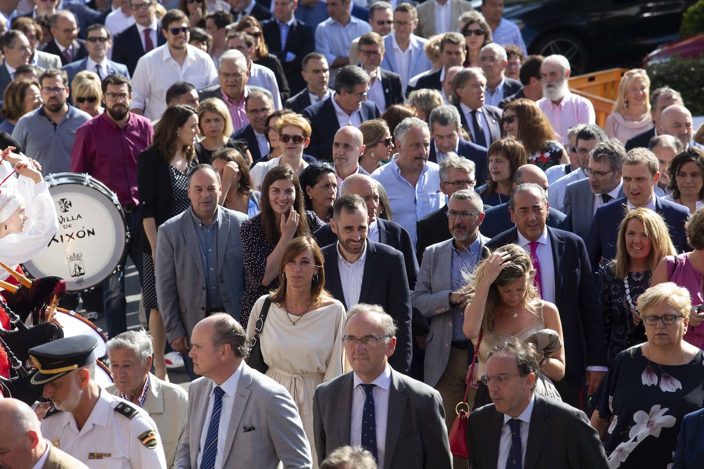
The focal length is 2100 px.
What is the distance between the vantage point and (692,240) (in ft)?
46.5

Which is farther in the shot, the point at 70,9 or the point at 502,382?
the point at 70,9

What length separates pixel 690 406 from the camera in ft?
39.7

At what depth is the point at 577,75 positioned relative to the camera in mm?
35969

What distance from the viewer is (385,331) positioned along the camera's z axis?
11.2 meters

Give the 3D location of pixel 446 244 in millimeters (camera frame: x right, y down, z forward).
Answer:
(675, 71, 14977)

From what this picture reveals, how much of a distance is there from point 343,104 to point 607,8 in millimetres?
15241

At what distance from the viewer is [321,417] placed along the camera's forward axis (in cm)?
1149

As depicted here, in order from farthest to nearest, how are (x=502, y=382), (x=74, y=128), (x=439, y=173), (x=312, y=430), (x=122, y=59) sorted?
(x=122, y=59), (x=74, y=128), (x=439, y=173), (x=312, y=430), (x=502, y=382)

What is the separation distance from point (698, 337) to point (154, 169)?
20.4ft

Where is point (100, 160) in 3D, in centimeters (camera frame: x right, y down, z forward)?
(-242, -72, 2017)

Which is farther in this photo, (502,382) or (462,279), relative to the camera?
(462,279)

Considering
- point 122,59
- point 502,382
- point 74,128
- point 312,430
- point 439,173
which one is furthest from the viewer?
point 122,59

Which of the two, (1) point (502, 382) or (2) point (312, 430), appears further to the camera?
(2) point (312, 430)

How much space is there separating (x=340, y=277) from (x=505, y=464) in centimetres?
384

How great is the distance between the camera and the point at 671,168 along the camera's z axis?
56.4 feet

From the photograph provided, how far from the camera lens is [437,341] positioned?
48.5 ft

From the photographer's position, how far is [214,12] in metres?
29.1

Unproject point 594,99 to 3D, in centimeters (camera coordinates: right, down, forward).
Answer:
(331, -184, 2866)

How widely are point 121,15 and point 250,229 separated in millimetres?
14533

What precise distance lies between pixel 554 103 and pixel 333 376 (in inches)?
416

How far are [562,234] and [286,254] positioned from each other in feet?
7.32

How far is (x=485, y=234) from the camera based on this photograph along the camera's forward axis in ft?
53.2
